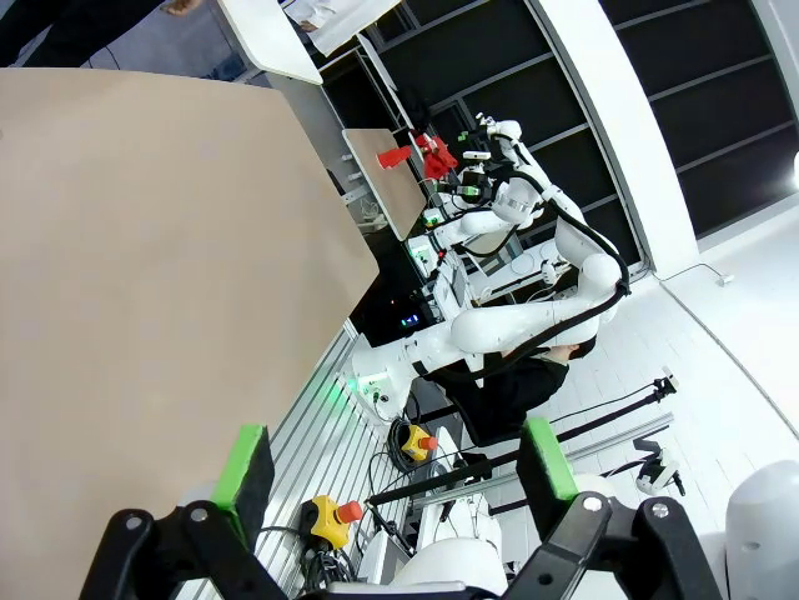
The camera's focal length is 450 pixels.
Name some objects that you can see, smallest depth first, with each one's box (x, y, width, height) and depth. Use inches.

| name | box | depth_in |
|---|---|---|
| small wooden table | [0, 69, 377, 531] | 21.7 |
| white table | [218, 0, 104, 85] | 46.7 |
| small wooden table | [343, 129, 83, 111] | 98.7 |

